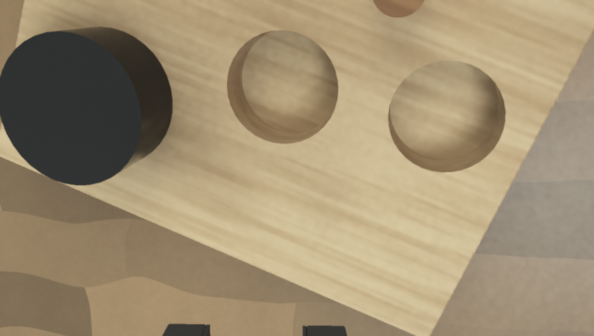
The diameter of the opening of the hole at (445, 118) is 3.2 cm.
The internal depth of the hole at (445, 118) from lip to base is 1.4 cm.
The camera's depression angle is 70 deg.
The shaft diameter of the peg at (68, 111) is 4.3 cm.
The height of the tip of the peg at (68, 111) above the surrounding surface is 2.2 cm.
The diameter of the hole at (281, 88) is 3.3 cm.
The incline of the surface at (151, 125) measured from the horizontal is 90 deg.
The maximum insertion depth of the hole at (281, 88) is 1.6 cm.
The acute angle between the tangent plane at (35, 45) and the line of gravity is 90 deg.
